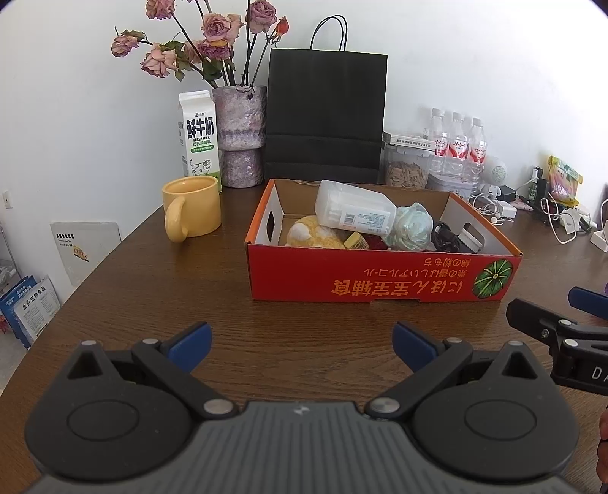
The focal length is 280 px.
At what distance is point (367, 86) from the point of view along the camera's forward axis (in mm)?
508

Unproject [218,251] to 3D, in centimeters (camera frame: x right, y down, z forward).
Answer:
(-11.9, -0.3, 39.3)

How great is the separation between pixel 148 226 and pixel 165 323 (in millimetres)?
270

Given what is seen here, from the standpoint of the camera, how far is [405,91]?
59.5 cm

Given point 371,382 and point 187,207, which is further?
point 187,207

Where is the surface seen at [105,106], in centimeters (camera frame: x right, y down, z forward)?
(-60.6, -45.1, 62.6)

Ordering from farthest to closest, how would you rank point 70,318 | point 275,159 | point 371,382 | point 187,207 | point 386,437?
point 275,159 → point 187,207 → point 70,318 → point 371,382 → point 386,437

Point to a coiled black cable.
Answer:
[445, 238]

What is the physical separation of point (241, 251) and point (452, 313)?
28.9cm

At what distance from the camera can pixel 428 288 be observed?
0.952 ft

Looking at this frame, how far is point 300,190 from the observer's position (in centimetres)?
46.9

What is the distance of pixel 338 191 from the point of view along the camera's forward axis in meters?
0.296

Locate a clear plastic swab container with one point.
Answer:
(353, 213)

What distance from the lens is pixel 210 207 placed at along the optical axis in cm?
42.5

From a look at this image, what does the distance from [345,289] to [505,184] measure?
74.7 centimetres

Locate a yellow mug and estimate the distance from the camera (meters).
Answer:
(192, 209), 0.402 meters

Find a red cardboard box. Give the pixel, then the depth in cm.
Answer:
[380,279], 28.4 cm

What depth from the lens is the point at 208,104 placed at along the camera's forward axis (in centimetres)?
51.1

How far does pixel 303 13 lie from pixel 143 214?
75.7cm

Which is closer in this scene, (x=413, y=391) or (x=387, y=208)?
(x=413, y=391)

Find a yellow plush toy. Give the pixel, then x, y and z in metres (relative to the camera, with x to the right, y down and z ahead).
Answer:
[312,236], at (0.011, -0.020, 0.315)

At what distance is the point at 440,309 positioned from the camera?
294 millimetres

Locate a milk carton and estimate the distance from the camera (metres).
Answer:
[200,139], 0.532 metres
